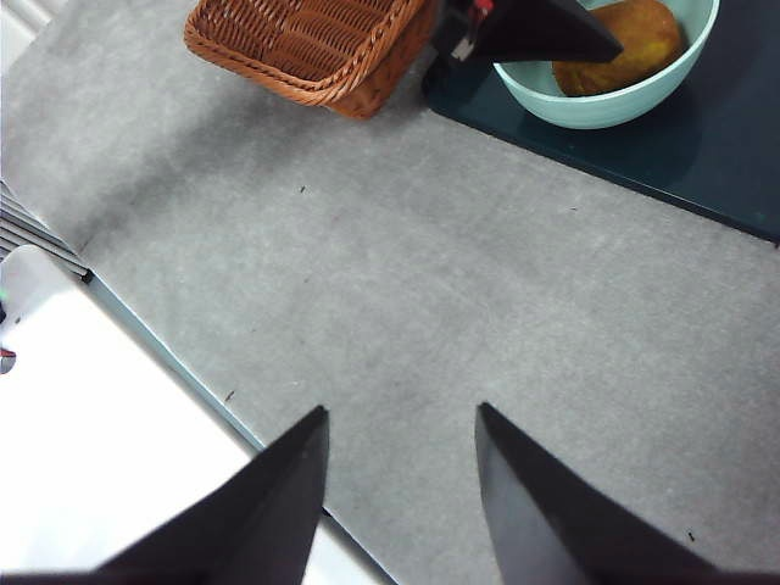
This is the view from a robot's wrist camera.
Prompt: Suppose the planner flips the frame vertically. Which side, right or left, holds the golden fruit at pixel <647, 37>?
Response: Right.

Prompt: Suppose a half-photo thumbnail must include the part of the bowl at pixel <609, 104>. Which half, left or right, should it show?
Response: Right.

